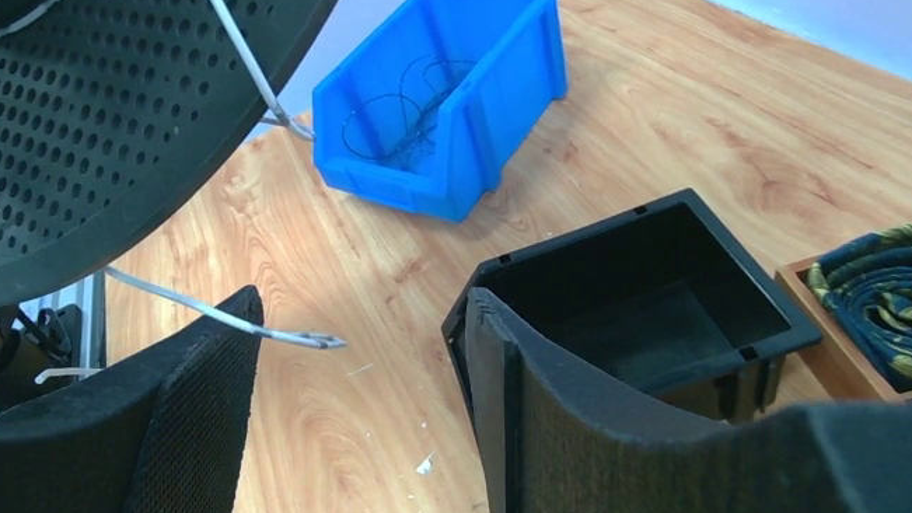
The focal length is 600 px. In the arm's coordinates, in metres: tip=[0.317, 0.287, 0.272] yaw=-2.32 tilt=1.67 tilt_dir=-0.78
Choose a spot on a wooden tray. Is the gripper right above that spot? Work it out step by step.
Wooden tray: at (838, 363)
Where the gripper would land: below the picture
Offset right in the picture ≈ 0.191 m
Offset up in the picture ≈ 0.084 m
Picture right, in the arm's axes = (cos(yaw), sin(yaw)) = (cos(-2.32), sin(-2.32)) = (-0.681, -0.732)
Picture up, in the arm's axes = (-sin(yaw), cos(yaw)) = (0.732, -0.681)
Move = offset right × picture right + offset up × picture up = 0.191 × (-0.681, -0.732) + 0.084 × (0.732, -0.681) = (-0.069, -0.197) m
New position = tip + move = (0.317, 0.287) + (-0.069, -0.197) = (0.248, 0.090) m
Distance to move = √((-0.069)² + (-0.197)²) = 0.209 m
Lined up (within 0.02 m)? 0.209 ≥ 0.02, so no
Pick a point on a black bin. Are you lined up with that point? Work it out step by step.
Black bin: at (645, 289)
Where the gripper would land: below the picture
Offset right in the picture ≈ 0.117 m
Offset up in the picture ≈ 0.176 m
Picture right, in the arm's axes = (cos(yaw), sin(yaw)) = (cos(-2.32), sin(-2.32)) = (-0.681, -0.732)
Picture up, in the arm's axes = (-sin(yaw), cos(yaw)) = (0.732, -0.681)
Move = offset right × picture right + offset up × picture up = 0.117 × (-0.681, -0.732) + 0.176 × (0.732, -0.681) = (0.049, -0.206) m
New position = tip + move = (0.317, 0.287) + (0.049, -0.206) = (0.366, 0.081) m
Distance to move = √(0.049² + (-0.206)²) = 0.212 m
Lined up (within 0.02 m)? 0.212 ≥ 0.02, so no
